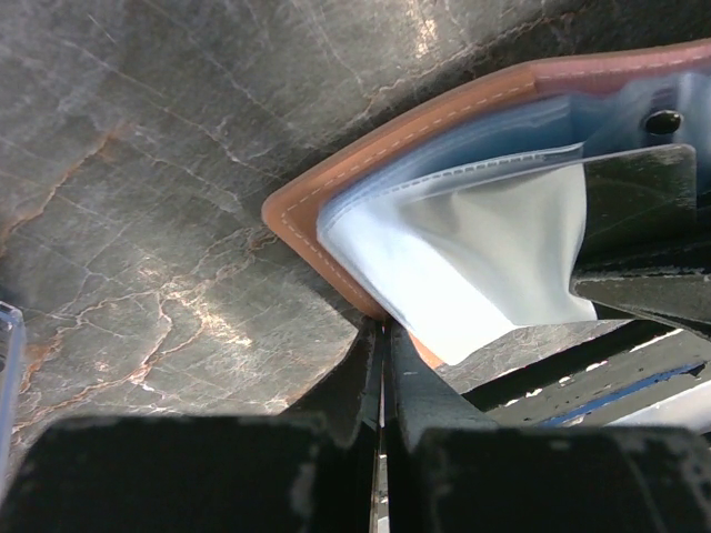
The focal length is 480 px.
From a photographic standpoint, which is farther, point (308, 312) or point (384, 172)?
point (308, 312)

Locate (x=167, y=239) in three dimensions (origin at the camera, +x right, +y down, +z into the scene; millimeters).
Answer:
(-39, -6, 103)

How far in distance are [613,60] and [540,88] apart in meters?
0.01

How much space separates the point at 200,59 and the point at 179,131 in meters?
0.01

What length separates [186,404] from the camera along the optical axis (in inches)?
6.21

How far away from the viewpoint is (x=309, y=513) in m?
0.03

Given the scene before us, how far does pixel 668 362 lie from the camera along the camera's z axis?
255 mm

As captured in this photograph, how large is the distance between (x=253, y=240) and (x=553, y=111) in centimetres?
6.8

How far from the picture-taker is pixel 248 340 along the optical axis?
0.456 feet

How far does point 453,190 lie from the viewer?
0.10 meters

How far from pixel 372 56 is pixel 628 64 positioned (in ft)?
0.15

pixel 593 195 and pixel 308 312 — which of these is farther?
pixel 308 312

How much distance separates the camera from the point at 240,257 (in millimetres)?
113

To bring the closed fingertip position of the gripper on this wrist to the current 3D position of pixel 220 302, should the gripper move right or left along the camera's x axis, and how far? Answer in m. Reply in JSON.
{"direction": "left", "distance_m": 0.042}

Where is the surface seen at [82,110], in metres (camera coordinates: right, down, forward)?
(-0.043, -0.025, 0.079)

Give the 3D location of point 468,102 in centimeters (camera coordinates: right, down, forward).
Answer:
(2.2, -3.1, 9.1)

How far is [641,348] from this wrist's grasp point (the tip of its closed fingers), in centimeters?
16.0

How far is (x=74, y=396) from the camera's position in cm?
13.9

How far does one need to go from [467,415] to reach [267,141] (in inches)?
2.37

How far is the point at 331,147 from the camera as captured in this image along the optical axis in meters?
0.10

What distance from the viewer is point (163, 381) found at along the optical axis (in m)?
0.14

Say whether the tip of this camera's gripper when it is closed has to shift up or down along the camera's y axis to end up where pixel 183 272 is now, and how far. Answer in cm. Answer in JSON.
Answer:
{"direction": "up", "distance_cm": 1.8}

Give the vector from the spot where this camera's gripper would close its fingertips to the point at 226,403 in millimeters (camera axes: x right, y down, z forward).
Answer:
(-52, 27, 15)

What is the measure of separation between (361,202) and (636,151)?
5.3cm

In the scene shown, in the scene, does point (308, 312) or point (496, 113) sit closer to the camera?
point (496, 113)
